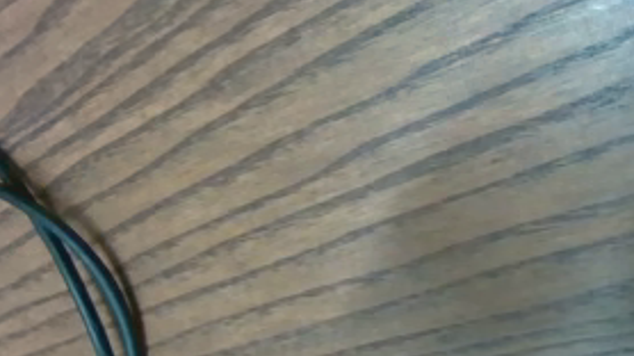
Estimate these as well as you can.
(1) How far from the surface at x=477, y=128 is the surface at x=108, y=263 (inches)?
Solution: About 4.6 inches.
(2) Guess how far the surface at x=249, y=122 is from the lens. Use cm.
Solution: About 18.0 centimetres.
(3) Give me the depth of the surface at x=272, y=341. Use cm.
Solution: About 19.1 centimetres.
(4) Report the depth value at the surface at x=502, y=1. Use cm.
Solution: About 14.2 centimetres.
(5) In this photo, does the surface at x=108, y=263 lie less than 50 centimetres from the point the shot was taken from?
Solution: Yes.
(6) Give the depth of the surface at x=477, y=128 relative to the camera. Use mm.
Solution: About 150 millimetres.
